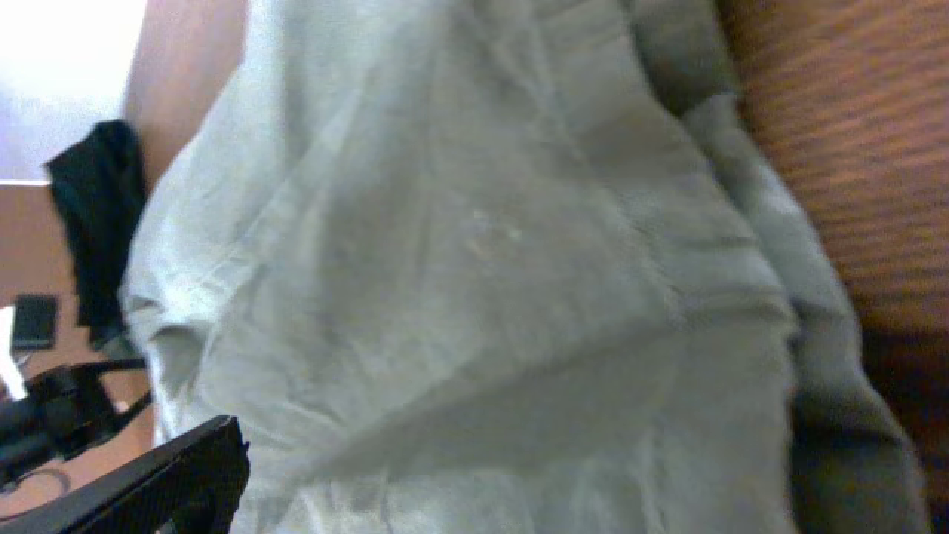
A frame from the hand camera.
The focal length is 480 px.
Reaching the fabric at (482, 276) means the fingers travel 3 mm right, 13 mm up and 49 mm forward.
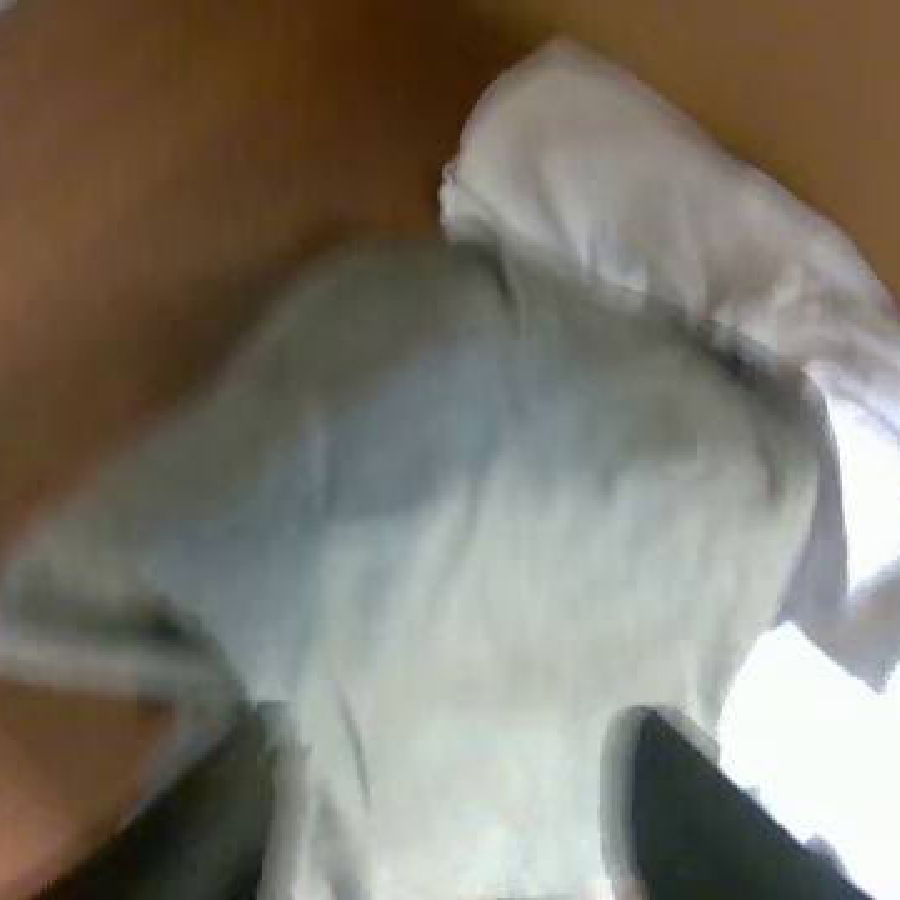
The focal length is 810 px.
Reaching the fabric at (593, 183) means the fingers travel 76 mm right, 18 mm up and 396 mm forward.
